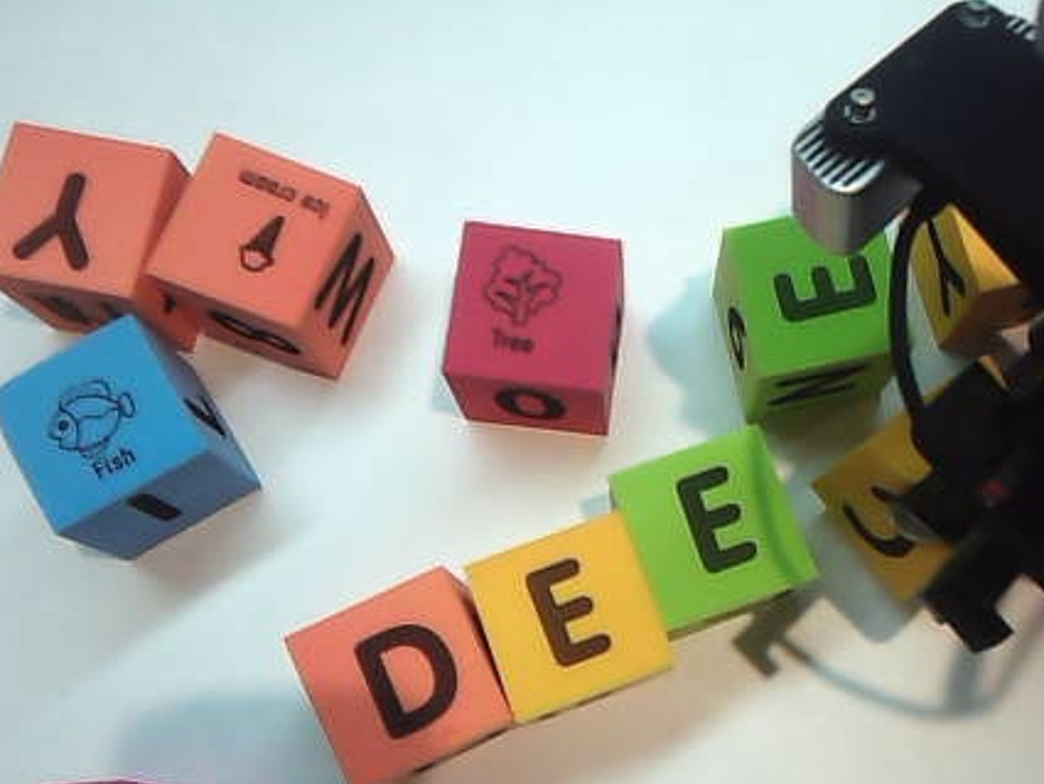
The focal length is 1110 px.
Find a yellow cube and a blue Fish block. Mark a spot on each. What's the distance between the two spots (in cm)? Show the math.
Yellow cube: at (568, 613), depth: about 33.0 cm
Blue Fish block: at (116, 433), depth: about 33.4 cm
Gap in the image plane: about 14.5 cm
Depth gap = 33.4 - 33.0 = 0.4 cm
Straight-line distance = sqrt(gap in the image plane^2 + depth gap^2) = sqrt(14.5^2 + 0.4^2) = 14.5 cm
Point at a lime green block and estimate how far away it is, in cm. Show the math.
Position in the image: (711, 519)
Edge pixels: (680, 450), (743, 605)
Size in pixels = sqrt((743 - 680)^2 + (605 - 450)^2) = 167 px
Actual size: about 5.1 cm
Distance = focal length * actual size / size in pixels = 1110 * 5.1 / 167 = 33.9 cm
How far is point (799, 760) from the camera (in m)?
0.37
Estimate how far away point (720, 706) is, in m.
0.38
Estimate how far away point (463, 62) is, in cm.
41.5
